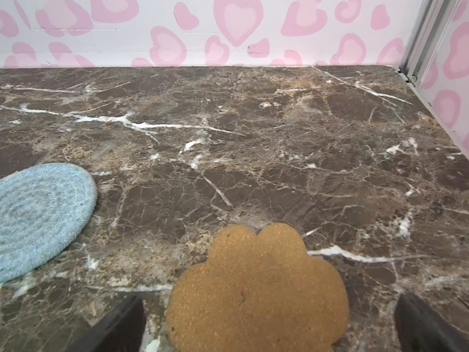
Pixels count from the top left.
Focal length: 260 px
Quick sanity check: is the grey-blue woven round coaster at (17, 224) closer than 300mm to the end effector tips?
Answer: yes
